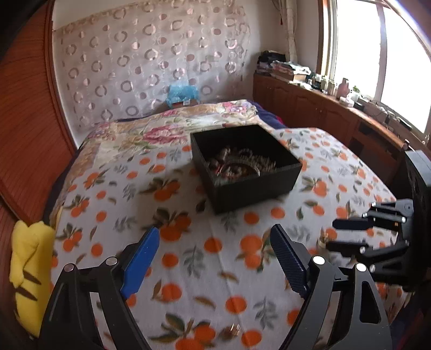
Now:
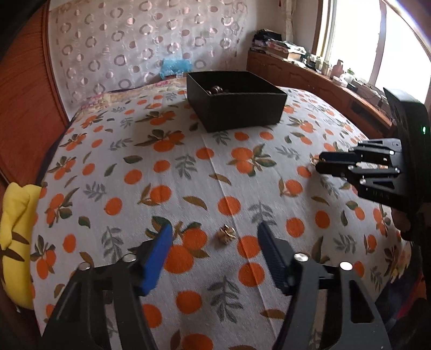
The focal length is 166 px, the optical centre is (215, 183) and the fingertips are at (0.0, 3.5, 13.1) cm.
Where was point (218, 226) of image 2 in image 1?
[225, 323]
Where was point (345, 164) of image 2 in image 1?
[357, 244]
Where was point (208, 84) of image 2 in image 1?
[215, 145]
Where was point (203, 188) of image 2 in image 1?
[211, 287]
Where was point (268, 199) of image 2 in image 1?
[273, 294]
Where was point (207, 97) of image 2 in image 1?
[213, 184]
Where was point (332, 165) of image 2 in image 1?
[343, 245]
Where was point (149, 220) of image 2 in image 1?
[163, 315]
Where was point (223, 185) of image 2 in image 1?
[231, 283]
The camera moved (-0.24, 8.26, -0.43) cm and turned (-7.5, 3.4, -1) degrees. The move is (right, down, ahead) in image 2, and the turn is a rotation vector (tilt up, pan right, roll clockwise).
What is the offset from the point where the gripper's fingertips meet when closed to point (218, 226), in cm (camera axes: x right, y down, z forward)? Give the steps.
In image 1: (225, 323)
Lens distortion: too large to triangulate
Estimated depth ~ 13.9 cm
Right of the camera = (x - centre x) * depth / focal length = (218 - 215) * 13.9 / 166 = 0.3 cm
Down from the camera = (y - centre y) * depth / focal length = (226 - 183) * 13.9 / 166 = 3.6 cm
Offset = (right, down, depth) - fingertips = (0.3, 3.6, 13.9) - (0.0, 3.5, 13.1) = (0.3, 0.1, 0.8) cm
Is that point where the fingertips would close? maybe
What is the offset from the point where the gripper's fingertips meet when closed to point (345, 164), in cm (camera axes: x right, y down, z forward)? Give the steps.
In image 1: (357, 244)
Lens distortion: too large to triangulate
Estimated depth ~ 14.6 cm
Right of the camera ~ 15.0 cm
Down from the camera ~ -2.2 cm
Offset = (right, down, depth) - fingertips = (15.0, -2.2, 14.6) - (0.0, 3.5, 13.1) = (15.0, -5.7, 1.5) cm
Is that point where the fingertips would close? no
